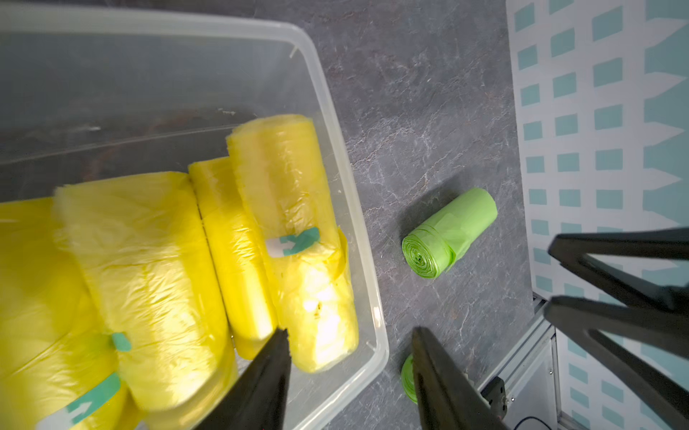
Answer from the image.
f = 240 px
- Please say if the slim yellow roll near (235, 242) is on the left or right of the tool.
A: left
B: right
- A
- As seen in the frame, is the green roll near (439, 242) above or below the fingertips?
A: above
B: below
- A
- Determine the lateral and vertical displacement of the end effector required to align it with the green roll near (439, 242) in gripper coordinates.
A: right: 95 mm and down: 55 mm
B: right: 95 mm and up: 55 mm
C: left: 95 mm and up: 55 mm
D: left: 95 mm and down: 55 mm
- A
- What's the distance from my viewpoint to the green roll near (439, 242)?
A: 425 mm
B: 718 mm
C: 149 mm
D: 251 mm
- D
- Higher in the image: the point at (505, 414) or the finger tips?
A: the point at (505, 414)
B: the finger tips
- B
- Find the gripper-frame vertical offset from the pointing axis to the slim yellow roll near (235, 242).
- up: 4 mm
